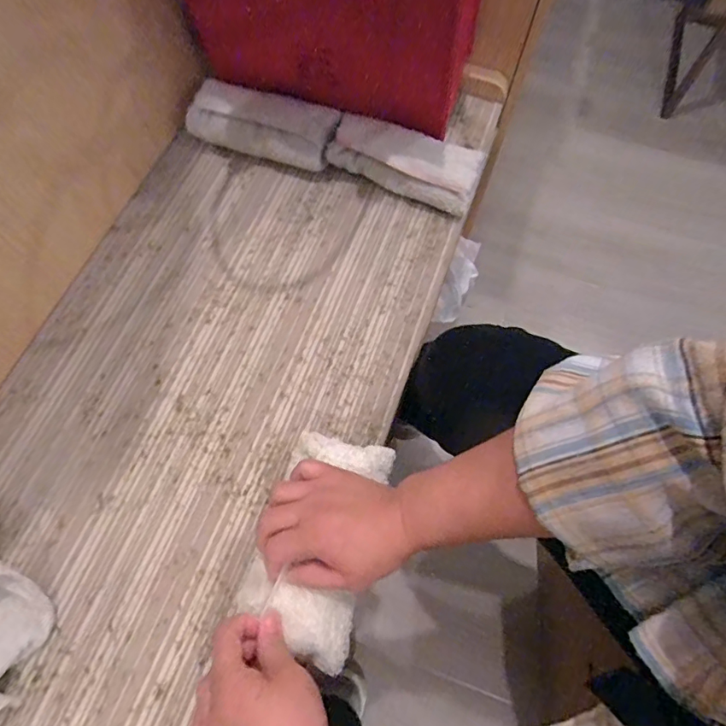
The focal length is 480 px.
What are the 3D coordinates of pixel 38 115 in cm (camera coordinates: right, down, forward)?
(-29.7, -22.7, 44.1)

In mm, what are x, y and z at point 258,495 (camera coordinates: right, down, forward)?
(-97, 124, 448)

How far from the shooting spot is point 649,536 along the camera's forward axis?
0.274m

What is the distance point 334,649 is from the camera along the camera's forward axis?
0.358 m

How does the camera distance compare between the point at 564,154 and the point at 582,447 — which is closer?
the point at 582,447

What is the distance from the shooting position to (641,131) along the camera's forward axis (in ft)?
3.969

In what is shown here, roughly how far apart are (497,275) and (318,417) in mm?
714

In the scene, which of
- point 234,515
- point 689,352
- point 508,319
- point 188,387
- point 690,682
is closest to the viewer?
point 689,352

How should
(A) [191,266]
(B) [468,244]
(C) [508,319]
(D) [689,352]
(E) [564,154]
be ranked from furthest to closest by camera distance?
(E) [564,154], (C) [508,319], (B) [468,244], (A) [191,266], (D) [689,352]

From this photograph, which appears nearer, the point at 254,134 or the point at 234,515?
the point at 234,515

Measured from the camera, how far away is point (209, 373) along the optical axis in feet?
1.619

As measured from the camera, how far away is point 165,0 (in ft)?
1.607

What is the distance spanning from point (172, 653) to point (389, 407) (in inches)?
11.04

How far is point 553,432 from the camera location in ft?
0.973

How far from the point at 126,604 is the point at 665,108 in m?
1.730

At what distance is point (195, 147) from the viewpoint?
607mm

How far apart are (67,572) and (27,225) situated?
317 millimetres

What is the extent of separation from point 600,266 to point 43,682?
1.141 meters

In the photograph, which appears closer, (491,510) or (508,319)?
(491,510)

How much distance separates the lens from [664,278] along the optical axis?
1051 millimetres

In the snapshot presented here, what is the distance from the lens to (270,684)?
310mm

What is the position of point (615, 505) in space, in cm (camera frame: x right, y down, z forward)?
(14.3, 8.1, 27.3)

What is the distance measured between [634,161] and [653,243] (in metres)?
0.258
